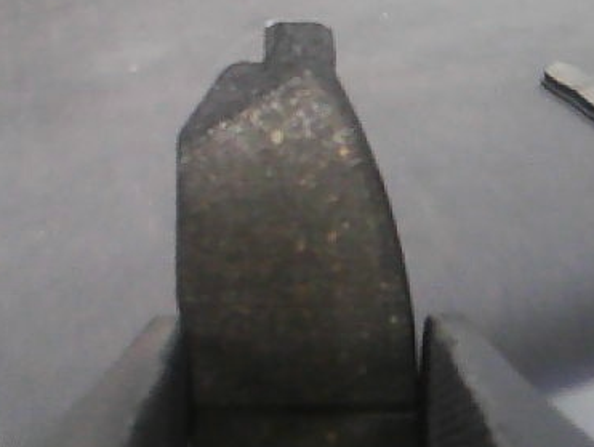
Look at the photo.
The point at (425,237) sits 21 inches from the camera.
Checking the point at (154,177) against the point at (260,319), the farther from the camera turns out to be the point at (154,177).
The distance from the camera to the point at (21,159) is 26 inches.
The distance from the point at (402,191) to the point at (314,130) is 18 inches.
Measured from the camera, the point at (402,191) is 23 inches away.
